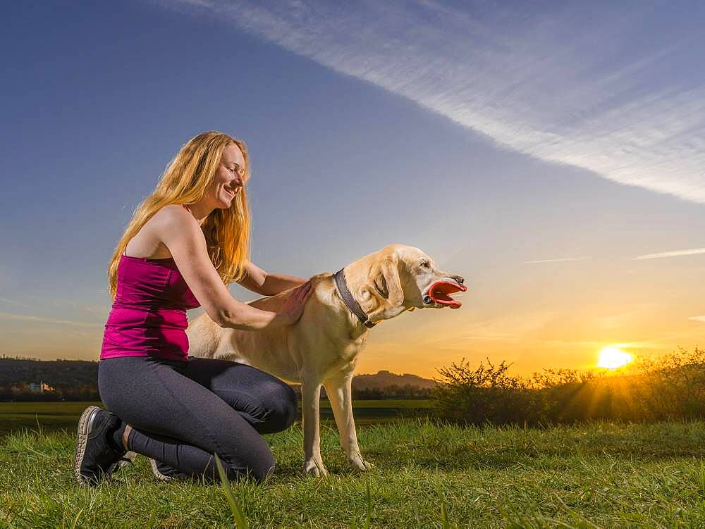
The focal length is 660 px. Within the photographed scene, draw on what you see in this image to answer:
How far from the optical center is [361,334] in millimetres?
4113

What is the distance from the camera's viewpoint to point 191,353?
4.60 metres

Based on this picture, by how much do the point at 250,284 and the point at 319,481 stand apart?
5.39 ft

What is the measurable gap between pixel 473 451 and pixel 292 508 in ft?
9.33

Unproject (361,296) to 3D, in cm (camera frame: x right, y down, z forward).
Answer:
(5, 20, 405)

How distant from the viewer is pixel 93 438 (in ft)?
13.1

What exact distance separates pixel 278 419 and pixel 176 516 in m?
1.31

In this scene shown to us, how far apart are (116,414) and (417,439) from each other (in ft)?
10.3

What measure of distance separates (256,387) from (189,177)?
131cm

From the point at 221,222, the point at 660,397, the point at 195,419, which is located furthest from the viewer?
the point at 660,397

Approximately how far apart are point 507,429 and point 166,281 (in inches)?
180

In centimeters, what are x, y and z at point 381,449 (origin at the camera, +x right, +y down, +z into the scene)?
(25, 160, 570)

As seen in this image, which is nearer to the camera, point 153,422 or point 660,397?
point 153,422

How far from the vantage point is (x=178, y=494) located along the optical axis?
316 cm

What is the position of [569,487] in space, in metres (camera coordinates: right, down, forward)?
(1.04, 1.06, 3.14)

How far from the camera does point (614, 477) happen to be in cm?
343

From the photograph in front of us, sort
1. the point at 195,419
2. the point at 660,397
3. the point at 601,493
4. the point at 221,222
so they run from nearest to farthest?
the point at 601,493
the point at 195,419
the point at 221,222
the point at 660,397

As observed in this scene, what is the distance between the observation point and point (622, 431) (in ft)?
22.8

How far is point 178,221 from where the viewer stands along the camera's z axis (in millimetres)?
3596

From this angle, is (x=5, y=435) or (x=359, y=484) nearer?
(x=359, y=484)

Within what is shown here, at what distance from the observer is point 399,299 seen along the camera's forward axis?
4.01m

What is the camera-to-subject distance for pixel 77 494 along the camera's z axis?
10.5 ft

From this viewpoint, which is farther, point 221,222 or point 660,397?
point 660,397
